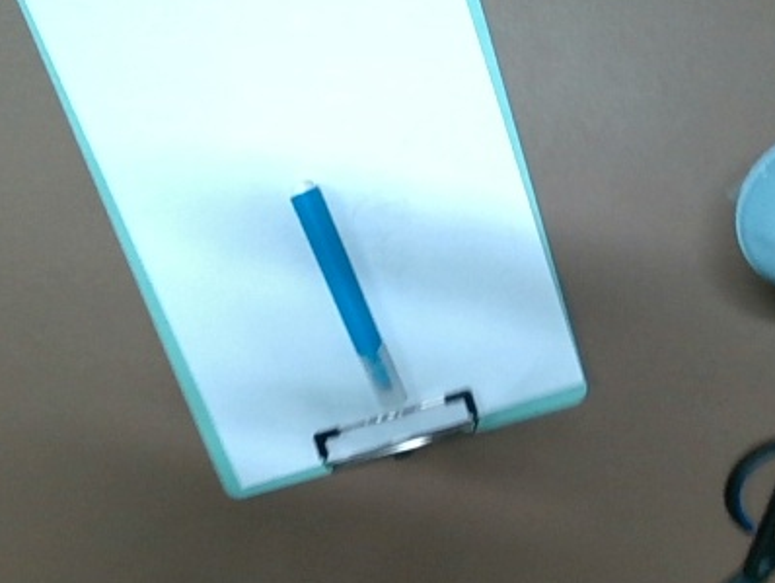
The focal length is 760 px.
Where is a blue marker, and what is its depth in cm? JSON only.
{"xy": [312, 207], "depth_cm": 39.1}
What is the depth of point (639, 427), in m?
0.43
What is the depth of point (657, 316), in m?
0.41
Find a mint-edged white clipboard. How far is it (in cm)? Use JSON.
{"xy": [256, 38], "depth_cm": 38.2}
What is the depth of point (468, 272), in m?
0.41
